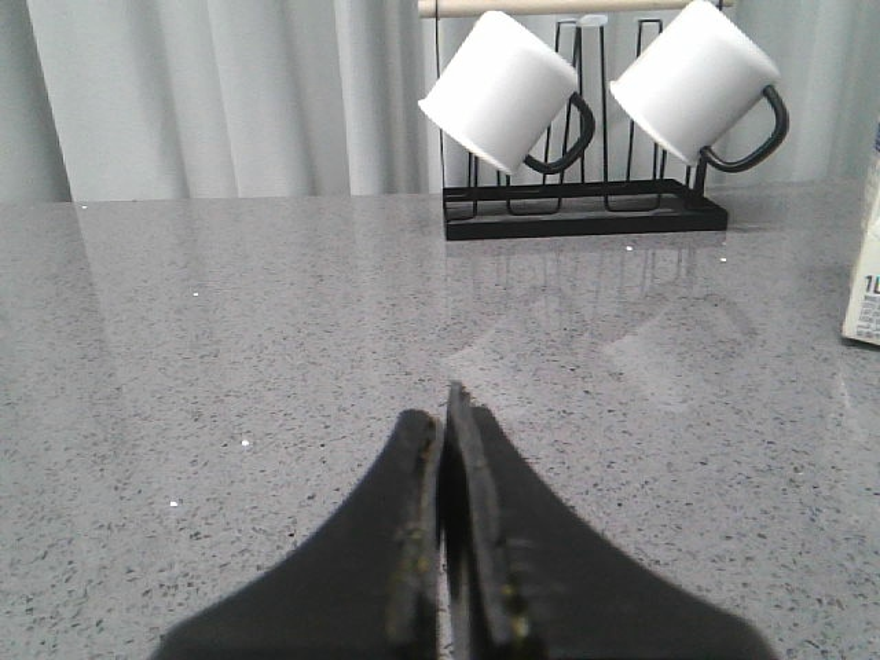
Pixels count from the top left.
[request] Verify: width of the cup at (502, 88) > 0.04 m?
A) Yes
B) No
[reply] A
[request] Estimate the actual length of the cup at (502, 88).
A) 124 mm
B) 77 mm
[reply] A
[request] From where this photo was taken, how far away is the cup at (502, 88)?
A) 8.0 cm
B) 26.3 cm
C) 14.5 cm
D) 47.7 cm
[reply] D
